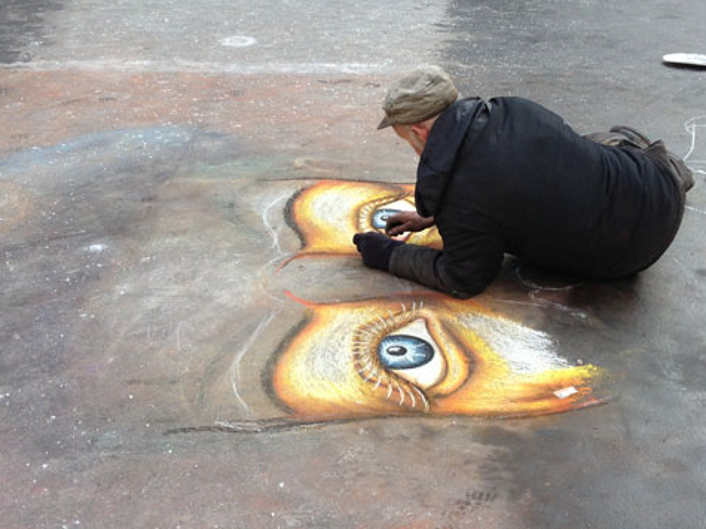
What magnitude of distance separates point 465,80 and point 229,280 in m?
3.23

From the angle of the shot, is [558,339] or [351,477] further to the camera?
[558,339]

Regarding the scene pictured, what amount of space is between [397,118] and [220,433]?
1.31m

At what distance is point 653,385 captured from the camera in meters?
2.66

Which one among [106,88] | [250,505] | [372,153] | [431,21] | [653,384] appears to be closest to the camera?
[250,505]

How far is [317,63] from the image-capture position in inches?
241

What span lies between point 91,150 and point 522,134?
2.80 m

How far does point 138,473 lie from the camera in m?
2.29

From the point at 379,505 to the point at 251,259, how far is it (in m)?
1.52

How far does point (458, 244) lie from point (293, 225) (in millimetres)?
1062

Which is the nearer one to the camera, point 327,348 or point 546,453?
point 546,453

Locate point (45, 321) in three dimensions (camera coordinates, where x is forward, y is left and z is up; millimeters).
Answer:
(2973, 1241, -231)

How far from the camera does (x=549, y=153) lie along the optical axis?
2.77m

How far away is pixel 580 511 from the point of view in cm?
218

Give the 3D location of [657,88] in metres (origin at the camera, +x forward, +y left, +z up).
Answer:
(5.55, -2.21, 1.28)

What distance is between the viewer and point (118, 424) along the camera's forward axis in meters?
2.48

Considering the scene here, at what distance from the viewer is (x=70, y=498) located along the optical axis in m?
2.20

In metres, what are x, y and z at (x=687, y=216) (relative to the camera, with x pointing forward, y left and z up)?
(3.75, -1.63, 0.24)

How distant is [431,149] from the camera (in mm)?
2755

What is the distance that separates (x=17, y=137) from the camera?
15.3 feet

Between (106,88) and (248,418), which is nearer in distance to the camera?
(248,418)

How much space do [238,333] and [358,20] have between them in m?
5.37

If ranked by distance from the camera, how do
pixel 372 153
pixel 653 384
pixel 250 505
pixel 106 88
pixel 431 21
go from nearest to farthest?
pixel 250 505
pixel 653 384
pixel 372 153
pixel 106 88
pixel 431 21
